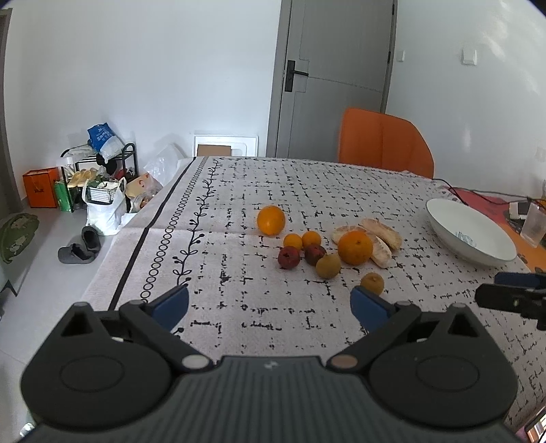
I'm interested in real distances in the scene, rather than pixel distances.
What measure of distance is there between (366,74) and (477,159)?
3.591 feet

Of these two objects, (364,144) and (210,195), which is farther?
(364,144)

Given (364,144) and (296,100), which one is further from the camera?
(296,100)

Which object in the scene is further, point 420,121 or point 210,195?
point 420,121

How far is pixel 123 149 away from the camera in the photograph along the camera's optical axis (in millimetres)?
1519

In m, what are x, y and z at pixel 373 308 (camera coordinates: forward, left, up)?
(0.108, -0.047, -0.038)

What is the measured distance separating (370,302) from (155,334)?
0.310 ft

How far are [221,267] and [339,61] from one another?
5.979 feet

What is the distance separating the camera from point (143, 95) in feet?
4.880

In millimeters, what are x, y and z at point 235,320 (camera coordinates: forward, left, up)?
(208, 31, -80)

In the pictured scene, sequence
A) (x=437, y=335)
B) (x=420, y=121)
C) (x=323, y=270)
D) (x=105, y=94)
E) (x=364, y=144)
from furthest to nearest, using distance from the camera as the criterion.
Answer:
(x=105, y=94)
(x=420, y=121)
(x=364, y=144)
(x=323, y=270)
(x=437, y=335)

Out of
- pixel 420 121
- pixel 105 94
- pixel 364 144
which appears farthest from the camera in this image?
pixel 105 94

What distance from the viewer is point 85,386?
0.039 metres

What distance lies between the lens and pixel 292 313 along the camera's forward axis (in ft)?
0.737

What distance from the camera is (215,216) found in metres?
0.355

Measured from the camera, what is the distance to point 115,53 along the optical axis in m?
1.260

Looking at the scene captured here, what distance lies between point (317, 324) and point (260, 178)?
0.345 meters

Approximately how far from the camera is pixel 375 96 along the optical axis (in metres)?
1.641

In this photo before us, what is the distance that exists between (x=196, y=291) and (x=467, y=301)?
12.66 inches

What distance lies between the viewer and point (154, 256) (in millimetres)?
270

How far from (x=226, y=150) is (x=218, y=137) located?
0.113 m

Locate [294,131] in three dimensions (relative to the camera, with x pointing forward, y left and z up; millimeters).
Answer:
(1748, -167, 702)

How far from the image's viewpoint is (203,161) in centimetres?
57.0
